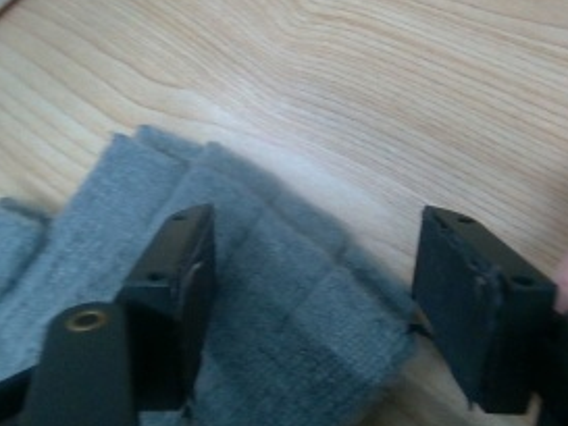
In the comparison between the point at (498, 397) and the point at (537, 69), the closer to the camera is the point at (498, 397).
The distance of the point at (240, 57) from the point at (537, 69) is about nine centimetres.
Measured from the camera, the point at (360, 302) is nine centimetres away.
